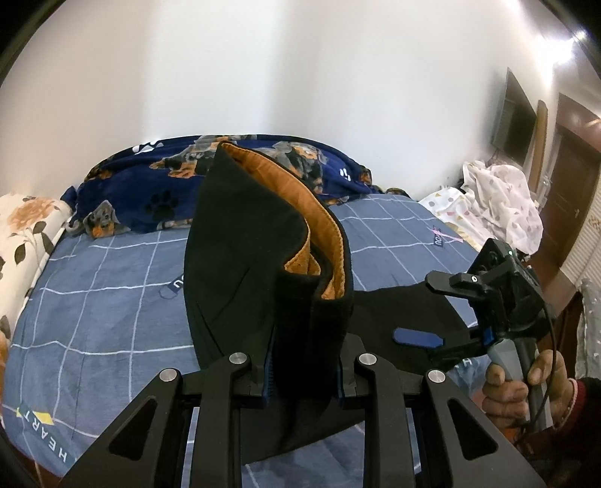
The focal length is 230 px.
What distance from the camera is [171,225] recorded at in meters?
0.445

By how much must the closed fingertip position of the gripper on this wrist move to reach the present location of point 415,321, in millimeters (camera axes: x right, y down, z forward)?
(182, 73, 193)

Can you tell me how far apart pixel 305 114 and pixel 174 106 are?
1.247 ft

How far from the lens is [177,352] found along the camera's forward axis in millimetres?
249

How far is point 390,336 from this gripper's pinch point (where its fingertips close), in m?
0.228

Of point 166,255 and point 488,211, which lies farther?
point 488,211

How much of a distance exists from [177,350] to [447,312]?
432mm

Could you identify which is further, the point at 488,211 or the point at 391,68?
the point at 488,211

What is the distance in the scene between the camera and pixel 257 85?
49.9 cm

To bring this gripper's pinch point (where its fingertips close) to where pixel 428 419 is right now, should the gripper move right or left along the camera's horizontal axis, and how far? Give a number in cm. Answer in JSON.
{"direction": "right", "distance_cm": 4.1}

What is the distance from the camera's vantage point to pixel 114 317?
25.7cm

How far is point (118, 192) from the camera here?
15.14 inches

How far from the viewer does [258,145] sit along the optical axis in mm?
549

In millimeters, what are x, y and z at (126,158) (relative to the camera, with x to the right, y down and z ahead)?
(-453, -246, 428)

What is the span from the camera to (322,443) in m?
0.182

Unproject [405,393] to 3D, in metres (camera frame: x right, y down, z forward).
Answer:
(0.036, 0.049, 0.063)

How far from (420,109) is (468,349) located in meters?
0.913

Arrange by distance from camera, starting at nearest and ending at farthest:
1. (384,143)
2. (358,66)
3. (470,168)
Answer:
(358,66), (384,143), (470,168)

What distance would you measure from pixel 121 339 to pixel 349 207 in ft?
2.026

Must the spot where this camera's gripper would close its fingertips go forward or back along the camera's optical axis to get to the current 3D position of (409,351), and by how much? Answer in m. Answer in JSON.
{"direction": "forward", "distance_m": 0.145}

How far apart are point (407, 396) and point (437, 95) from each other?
3.603ft

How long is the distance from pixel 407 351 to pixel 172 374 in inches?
11.93

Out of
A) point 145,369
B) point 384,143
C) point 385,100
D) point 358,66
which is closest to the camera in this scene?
point 145,369

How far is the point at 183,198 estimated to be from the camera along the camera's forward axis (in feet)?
1.430

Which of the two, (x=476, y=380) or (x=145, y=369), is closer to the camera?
(x=145, y=369)

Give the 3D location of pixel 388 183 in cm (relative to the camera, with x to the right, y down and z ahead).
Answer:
(36.5, -29.3, 88.5)

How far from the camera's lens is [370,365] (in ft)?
0.244
